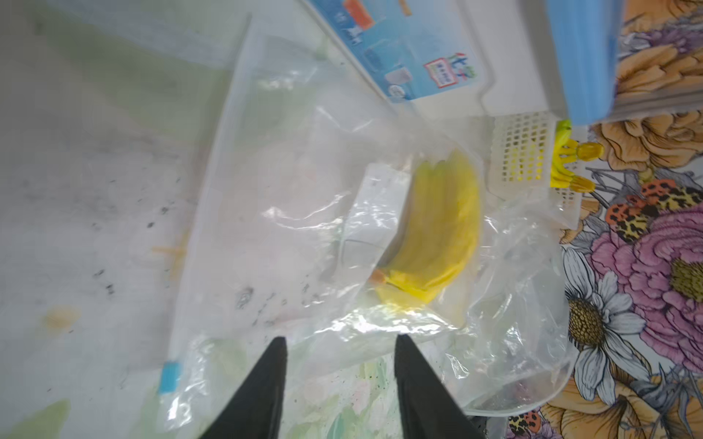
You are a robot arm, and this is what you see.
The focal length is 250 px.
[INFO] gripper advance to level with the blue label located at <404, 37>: 173 mm.
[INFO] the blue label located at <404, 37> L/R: Right.
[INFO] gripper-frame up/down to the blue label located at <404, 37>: Up by 116 mm.
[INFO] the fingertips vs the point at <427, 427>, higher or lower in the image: Higher.
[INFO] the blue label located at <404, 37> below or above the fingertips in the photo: Above.
